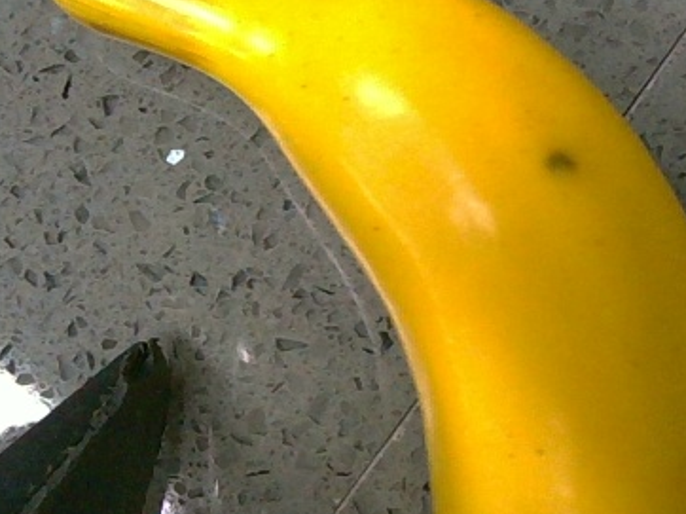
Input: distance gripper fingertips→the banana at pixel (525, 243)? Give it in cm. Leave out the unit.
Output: 3
